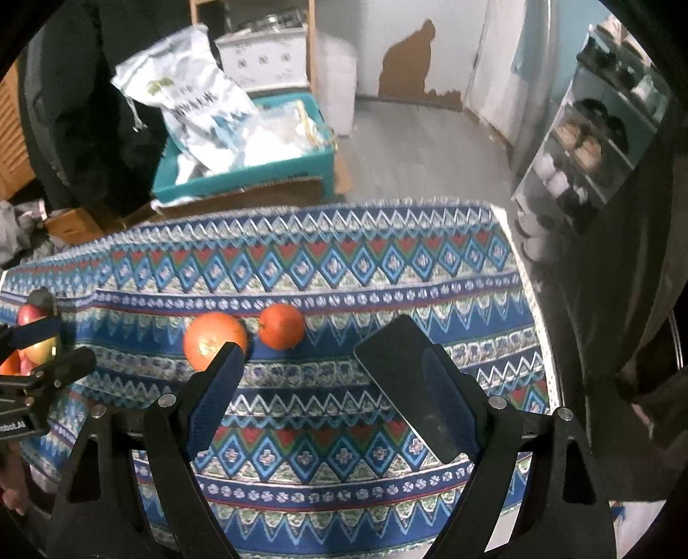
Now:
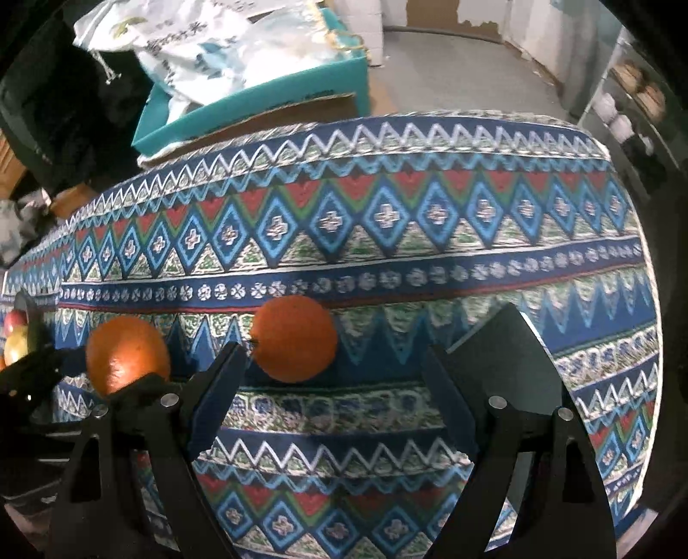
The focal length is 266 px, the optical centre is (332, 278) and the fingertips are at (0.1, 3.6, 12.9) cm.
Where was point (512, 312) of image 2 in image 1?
[405, 321]
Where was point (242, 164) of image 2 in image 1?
[252, 229]
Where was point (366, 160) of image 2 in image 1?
[324, 234]
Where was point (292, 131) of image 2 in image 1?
[282, 212]
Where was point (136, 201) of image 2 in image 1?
[172, 240]
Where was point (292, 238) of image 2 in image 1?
[279, 276]
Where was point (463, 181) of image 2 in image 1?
[380, 246]
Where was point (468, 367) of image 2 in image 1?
[372, 354]
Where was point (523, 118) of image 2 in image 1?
[428, 202]
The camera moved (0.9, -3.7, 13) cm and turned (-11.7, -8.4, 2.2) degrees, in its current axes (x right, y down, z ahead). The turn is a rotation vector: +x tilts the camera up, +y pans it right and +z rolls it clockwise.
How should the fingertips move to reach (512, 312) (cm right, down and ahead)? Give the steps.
In image 1: (405, 321)
Lens distortion: too large to triangulate
Estimated depth ≈ 13.5 cm
Right of the camera ≈ 11.0 cm
Down from the camera ≈ 2.1 cm
Offset = (right, down, depth) - fingertips = (11.0, 2.1, 13.5) - (0.1, 3.6, 12.9) = (10.9, -1.5, 0.6) cm
Between the fingers? no
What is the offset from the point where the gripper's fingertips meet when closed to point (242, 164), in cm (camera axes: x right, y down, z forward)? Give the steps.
In image 1: (252, 229)
Lens distortion: too large to triangulate
Estimated depth ≈ 17.4 cm
Right of the camera ≈ -6.6 cm
Down from the camera ≈ -8.3 cm
Offset = (right, down, depth) - fingertips = (-6.6, -8.3, 17.4) - (0.1, 3.6, 12.9) = (-6.7, -11.9, 4.5) cm
Between the fingers? no
